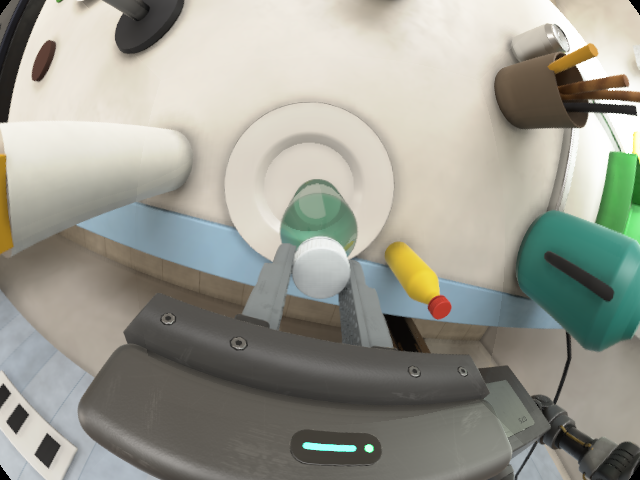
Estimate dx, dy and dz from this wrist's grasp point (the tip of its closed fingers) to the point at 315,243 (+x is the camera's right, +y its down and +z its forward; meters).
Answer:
(-0.001, -0.014, -0.025)

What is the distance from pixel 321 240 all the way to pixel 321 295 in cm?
3.1

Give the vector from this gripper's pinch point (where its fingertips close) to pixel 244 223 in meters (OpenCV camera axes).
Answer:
(-0.107, -0.040, 0.176)

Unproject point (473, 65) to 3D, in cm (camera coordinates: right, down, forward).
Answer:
(26.1, -29.6, 26.2)

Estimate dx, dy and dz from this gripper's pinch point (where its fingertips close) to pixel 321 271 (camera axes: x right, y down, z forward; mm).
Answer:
(2, 0, -27)

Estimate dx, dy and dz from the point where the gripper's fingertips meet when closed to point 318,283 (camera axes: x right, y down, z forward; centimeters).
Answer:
(0.1, 0.7, -2.5)

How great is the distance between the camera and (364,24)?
0.246 metres

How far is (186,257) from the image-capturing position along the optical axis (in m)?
0.350

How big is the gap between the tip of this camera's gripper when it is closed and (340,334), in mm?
1433

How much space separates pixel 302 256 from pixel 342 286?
0.028 meters

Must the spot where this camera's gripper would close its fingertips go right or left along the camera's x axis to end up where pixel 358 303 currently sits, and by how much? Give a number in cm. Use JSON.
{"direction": "right", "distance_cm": 2.0}

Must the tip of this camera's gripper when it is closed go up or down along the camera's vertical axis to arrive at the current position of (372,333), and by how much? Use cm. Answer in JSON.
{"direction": "down", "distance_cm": 2.1}

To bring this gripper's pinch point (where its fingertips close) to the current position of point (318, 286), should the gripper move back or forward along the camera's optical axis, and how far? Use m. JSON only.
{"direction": "back", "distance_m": 0.024}

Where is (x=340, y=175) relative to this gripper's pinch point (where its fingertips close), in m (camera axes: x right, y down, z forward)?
(0.030, -0.107, 0.169)

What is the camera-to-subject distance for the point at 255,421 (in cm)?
3.6

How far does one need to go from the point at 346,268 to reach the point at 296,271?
0.027 meters

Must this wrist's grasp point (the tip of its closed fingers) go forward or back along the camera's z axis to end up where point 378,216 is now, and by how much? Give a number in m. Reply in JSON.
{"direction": "forward", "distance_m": 0.178}

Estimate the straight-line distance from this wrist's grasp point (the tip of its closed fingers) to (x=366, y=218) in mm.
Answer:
198

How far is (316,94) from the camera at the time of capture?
0.286 metres

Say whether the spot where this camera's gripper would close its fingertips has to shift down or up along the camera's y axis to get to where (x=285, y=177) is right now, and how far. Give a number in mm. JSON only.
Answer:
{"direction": "up", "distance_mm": 104}
